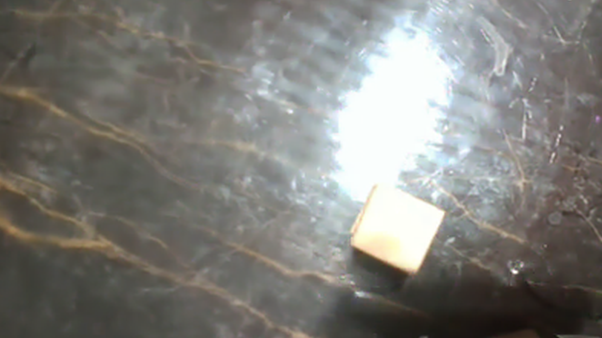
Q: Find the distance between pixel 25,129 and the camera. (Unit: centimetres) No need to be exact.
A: About 27 cm.
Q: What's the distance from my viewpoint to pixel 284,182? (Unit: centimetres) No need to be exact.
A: About 26 cm.
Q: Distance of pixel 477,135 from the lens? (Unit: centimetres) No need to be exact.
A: About 26 cm.
